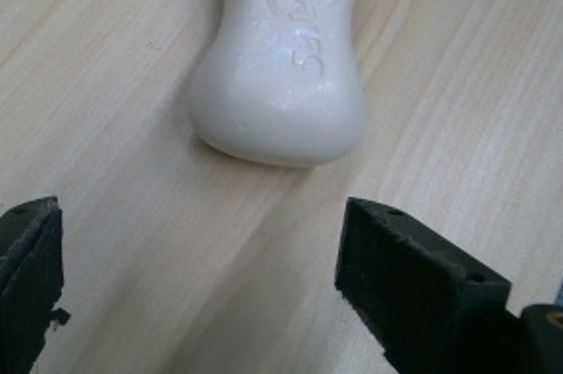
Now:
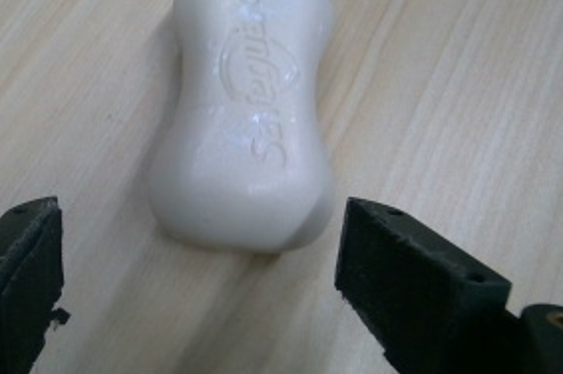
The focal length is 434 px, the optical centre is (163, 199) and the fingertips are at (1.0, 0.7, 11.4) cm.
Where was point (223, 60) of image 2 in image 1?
out of view
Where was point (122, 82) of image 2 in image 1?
[163, 14]
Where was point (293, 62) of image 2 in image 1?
out of view
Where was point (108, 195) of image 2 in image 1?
[145, 114]
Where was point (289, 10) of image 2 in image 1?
out of view
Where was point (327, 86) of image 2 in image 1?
[361, 25]
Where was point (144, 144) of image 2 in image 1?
[182, 70]
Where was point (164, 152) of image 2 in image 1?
[206, 64]
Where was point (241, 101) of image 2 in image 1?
[283, 17]
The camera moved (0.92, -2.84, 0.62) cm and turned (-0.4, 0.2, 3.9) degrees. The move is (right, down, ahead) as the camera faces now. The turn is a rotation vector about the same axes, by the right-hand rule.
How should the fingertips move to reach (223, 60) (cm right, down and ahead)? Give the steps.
In image 1: out of view, so can't triangulate
Estimated depth ≈ 11.9 cm
Right of the camera = (x − centre x) × depth / focal length = (223 − 163) × 11.9 / 434 = 1.6 cm
Down from the camera = (y − centre y) × depth / focal length = (60 − 199) × 11.9 / 434 = -3.8 cm
Offset = (right, down, depth) − fingertips = (1.6, -3.8, 11.9) − (1.0, 0.7, 11.4) = (0.6, -4.5, 0.5) cm
Between the fingers? no
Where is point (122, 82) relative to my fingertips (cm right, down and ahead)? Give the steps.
In image 1: (163, 14)
Lens distortion: small
Corrected for the turn = (163, 14) rotated by (0.4, -0.2, -3.9) degrees = (149, 11)
Parallax in y = 11 − 82 = -71 px
Pixels from centre = 11 − 199 = -188 px
Depth = (focal length × move down − pixels from centre × move ahead) / parallax = (434 × (-2.84) − (-188) × 0.62) / (-71) = (-1232.56 − (-116.56)) / (-71) = -1116 / (-71) = 15.7 cm
Right of the camera = (x − centre x) × depth / focal length = (122 − 163) × 15.7 / 434 = -1.5 cm
Down from the camera = (y − centre y) × depth / focal length = (82 − 199) × 15.7 / 434 = -4.2 cm
Offset = (right, down, depth) − fingertips = (-1.5, -4.2, 15.7) − (1.0, 0.7, 11.4) = (-2.5, -4.9, 4.3) cm
Between the fingers? no
